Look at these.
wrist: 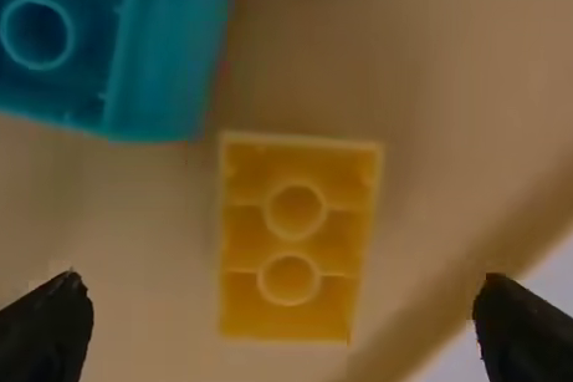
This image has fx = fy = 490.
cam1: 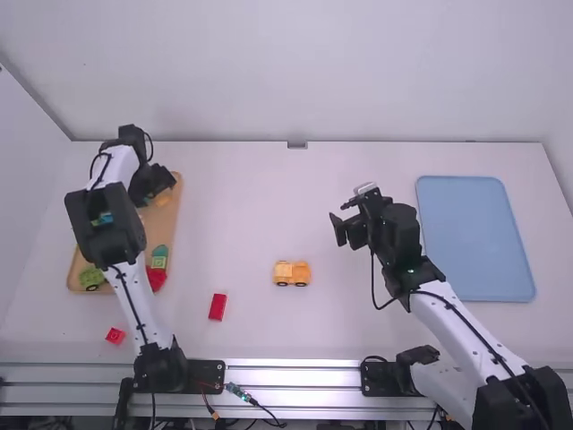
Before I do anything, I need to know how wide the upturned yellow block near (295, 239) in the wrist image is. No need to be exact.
Approx. 3 cm.
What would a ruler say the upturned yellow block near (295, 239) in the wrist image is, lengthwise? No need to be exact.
Approx. 4 cm.
